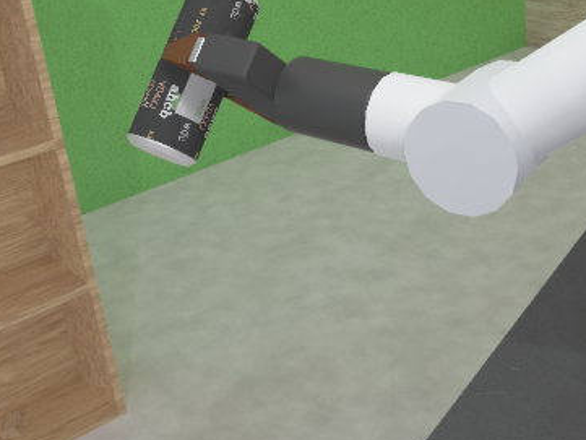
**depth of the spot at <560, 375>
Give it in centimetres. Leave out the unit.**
53.9

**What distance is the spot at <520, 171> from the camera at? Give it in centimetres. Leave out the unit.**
49.5

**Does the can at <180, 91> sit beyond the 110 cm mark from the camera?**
No.

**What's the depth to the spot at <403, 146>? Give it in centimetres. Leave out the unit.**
54.9

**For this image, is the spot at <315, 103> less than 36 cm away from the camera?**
No.

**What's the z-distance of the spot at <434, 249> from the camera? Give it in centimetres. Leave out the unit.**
231.8

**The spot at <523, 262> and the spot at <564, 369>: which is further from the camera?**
spot at <523, 262>

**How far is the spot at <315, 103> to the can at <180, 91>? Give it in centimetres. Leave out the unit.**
12.0

